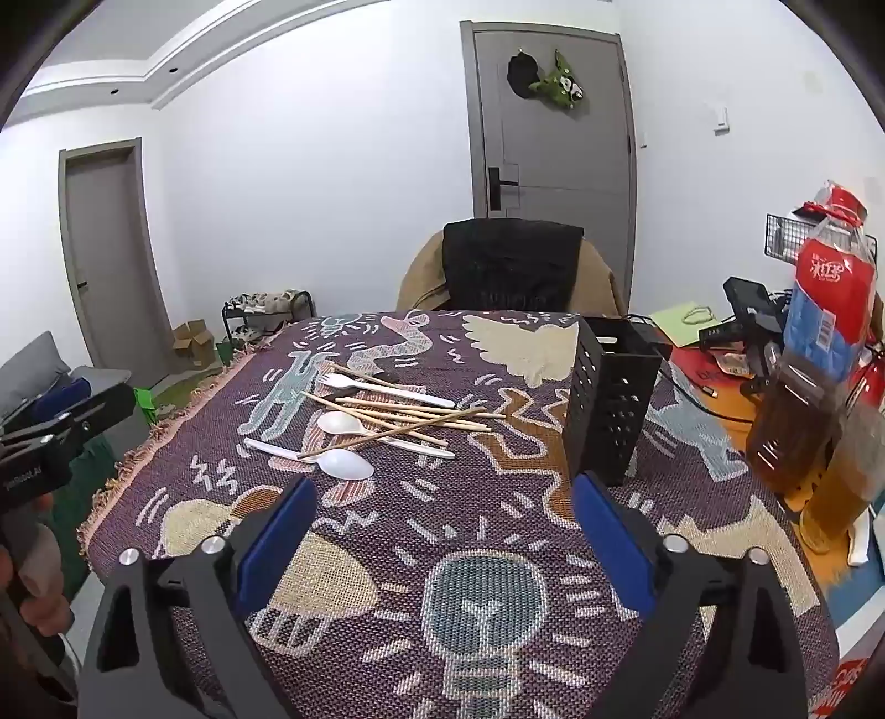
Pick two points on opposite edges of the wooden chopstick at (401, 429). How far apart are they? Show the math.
True size ≈ 18.3 cm
Edges: (299, 458), (477, 409)
Apparent size = √((477 − 299)² + (458 − 409)²) = 185 px
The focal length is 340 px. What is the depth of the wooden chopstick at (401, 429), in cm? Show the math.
Depth = focal length × true size / apparent size = 340 × 18.3 / 185 = 33.6 cm
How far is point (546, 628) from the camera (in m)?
0.16
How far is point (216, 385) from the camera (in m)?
0.45
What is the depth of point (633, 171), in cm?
133.5
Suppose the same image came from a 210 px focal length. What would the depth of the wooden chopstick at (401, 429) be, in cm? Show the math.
Depth = focal length × true size / apparent size = 210 × 18.3 / 185 = 20.8 cm
